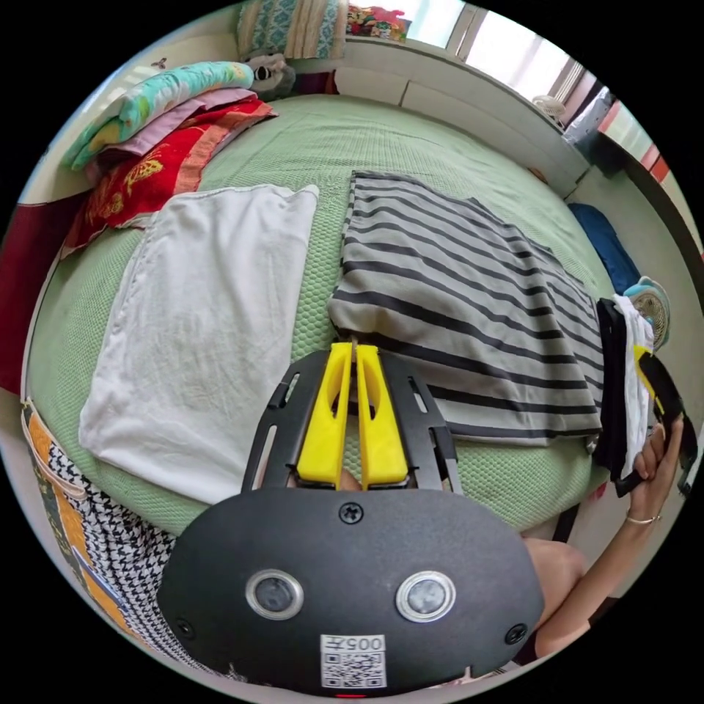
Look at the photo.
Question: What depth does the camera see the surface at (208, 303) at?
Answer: 6.5 inches

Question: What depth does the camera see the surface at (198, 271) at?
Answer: 6.8 inches

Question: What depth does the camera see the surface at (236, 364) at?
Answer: 6.2 inches

